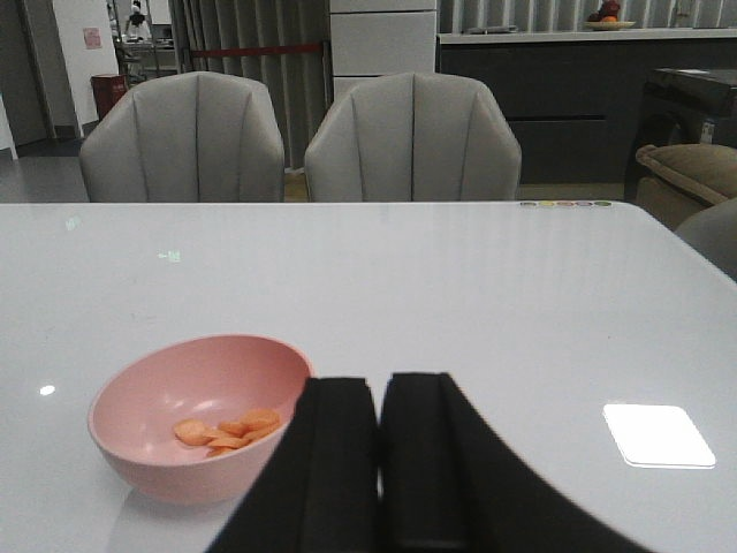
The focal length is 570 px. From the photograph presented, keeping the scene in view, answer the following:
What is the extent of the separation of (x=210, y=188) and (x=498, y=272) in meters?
0.902

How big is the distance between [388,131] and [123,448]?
1.034 meters

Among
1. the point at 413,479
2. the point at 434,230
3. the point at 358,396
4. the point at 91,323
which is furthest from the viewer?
the point at 434,230

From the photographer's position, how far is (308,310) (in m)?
0.571

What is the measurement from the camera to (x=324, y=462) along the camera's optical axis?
0.085m

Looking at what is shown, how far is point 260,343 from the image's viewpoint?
406 millimetres

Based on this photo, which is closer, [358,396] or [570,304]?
[358,396]

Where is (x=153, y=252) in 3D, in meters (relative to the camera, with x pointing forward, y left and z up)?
(0.730, 0.272, 0.013)

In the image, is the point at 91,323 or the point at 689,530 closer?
the point at 689,530

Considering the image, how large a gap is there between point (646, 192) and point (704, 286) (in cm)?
97.0

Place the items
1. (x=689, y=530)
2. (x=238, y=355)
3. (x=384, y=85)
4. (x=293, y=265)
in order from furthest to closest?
(x=384, y=85) → (x=293, y=265) → (x=238, y=355) → (x=689, y=530)

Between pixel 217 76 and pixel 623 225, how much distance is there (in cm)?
99.4

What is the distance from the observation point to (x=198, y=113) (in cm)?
133.9

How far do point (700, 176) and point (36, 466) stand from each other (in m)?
1.362

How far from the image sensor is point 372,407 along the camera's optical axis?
0.339 ft

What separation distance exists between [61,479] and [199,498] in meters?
0.122

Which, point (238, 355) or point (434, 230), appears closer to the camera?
point (238, 355)

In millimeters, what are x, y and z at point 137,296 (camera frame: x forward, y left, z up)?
(613, 245, -36)

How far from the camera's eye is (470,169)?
4.013 feet

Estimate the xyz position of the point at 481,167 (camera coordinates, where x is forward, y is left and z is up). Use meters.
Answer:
(1.200, -0.246, 0.201)

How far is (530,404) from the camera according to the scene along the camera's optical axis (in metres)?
0.423

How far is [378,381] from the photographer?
1.490 ft

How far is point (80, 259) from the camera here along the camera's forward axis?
28.20 inches
